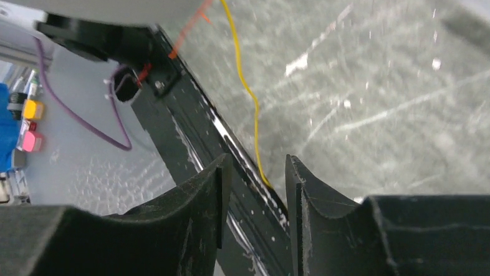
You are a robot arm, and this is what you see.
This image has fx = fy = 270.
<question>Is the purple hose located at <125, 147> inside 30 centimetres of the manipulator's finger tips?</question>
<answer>no</answer>
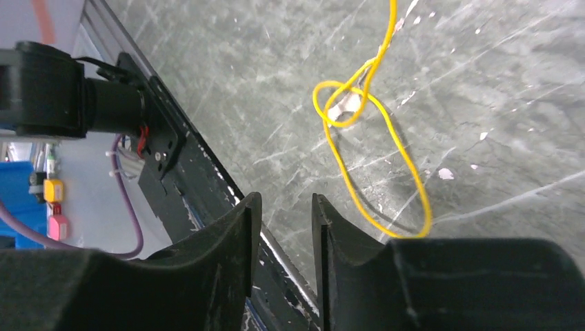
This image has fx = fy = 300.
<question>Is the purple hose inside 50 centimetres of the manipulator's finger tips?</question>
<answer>yes</answer>
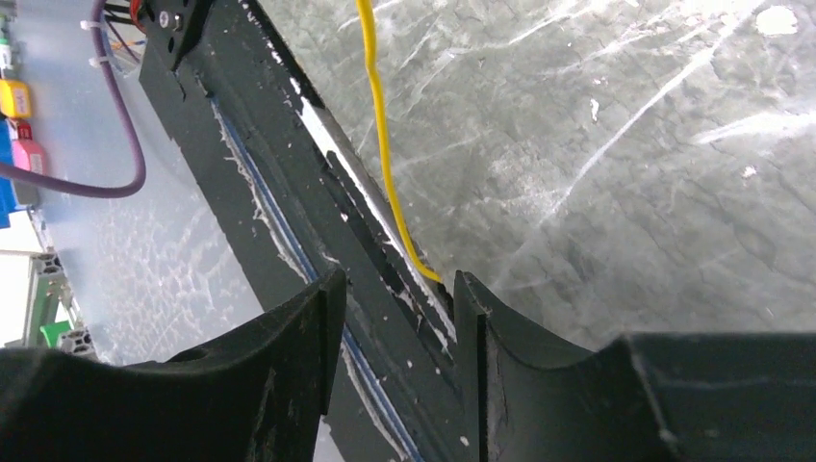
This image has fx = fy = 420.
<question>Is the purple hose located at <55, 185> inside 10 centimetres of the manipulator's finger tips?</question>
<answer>no</answer>
